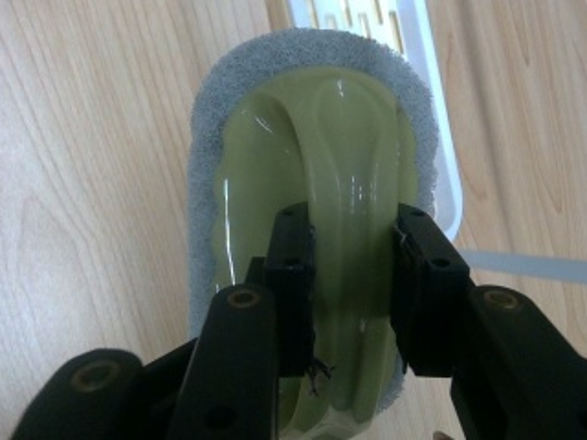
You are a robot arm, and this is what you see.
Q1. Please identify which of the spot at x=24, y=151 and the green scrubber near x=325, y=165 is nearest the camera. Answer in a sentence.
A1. Checking the spot at x=24, y=151 against the green scrubber near x=325, y=165, the one with less depth is the green scrubber near x=325, y=165.

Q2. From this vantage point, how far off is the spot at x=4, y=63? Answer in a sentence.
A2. The camera sees the spot at x=4, y=63 at a depth of 6.2 in.

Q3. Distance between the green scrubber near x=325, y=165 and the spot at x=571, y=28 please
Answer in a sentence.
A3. The direct distance between the green scrubber near x=325, y=165 and the spot at x=571, y=28 works out to 10.6 in.

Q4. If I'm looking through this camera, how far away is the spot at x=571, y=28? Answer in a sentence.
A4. The photo places the spot at x=571, y=28 at a depth of 10.1 in.

